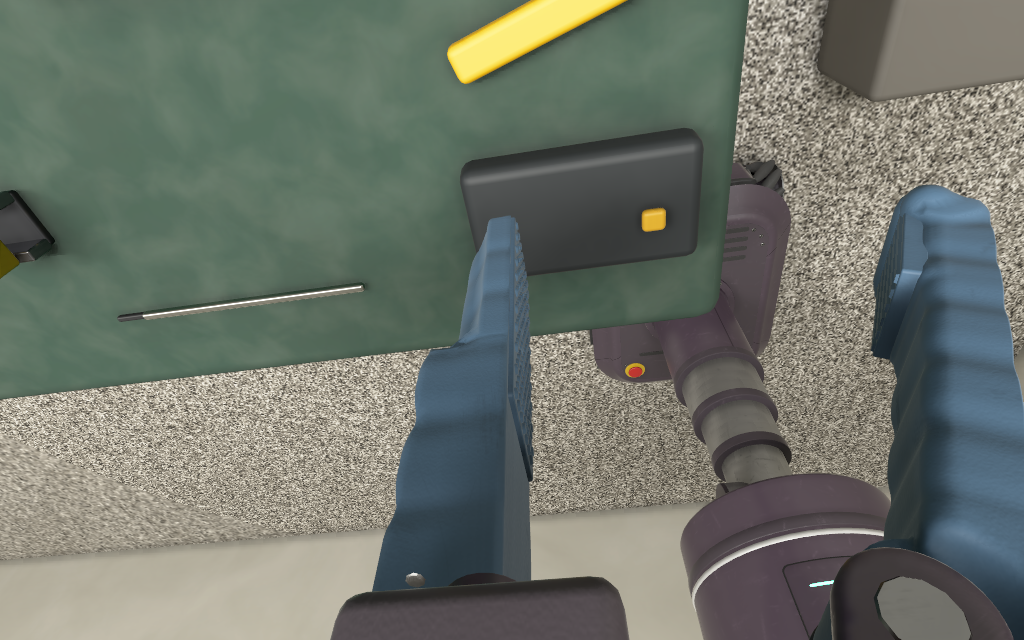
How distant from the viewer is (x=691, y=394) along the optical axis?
959 millimetres

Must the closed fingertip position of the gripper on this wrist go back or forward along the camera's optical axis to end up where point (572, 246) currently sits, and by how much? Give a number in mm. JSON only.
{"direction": "forward", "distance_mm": 220}

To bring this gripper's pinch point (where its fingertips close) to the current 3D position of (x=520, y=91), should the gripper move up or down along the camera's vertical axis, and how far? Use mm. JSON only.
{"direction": "up", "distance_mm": 140}

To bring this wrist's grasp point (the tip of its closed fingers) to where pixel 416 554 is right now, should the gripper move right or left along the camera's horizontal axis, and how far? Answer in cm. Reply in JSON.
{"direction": "left", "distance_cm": 2.1}

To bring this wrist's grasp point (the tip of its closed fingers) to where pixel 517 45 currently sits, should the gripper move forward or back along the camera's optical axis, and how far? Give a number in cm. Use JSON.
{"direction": "forward", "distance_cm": 14.5}

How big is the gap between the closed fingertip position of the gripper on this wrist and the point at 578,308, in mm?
308

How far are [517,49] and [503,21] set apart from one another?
1.8 cm

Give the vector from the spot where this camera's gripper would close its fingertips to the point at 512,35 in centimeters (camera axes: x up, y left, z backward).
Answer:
(16.0, 0.4, -14.1)

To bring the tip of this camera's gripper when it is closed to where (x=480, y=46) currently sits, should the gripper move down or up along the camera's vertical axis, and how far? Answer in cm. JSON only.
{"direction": "up", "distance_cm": 15.5}

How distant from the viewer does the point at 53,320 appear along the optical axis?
1.695ft

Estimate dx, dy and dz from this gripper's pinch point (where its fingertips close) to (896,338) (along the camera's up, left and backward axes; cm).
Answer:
(-3.0, -10.3, 5.5)

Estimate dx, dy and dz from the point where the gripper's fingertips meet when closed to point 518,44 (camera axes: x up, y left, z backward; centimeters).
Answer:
(15.6, 0.0, -14.4)

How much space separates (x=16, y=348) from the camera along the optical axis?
54.0 cm

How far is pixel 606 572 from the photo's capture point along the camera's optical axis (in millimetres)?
1852

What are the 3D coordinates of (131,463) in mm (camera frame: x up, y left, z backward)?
(-507, 1346, -1872)

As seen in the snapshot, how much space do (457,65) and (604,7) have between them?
0.101 meters

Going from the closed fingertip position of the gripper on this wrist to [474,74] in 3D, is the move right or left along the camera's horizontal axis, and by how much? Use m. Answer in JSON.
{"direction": "left", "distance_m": 0.030}

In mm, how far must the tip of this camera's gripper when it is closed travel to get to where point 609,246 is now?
235

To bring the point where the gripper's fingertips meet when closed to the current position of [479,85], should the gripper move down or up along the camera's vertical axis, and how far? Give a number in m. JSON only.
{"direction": "up", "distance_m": 0.144}

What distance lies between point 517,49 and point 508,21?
1.7 cm
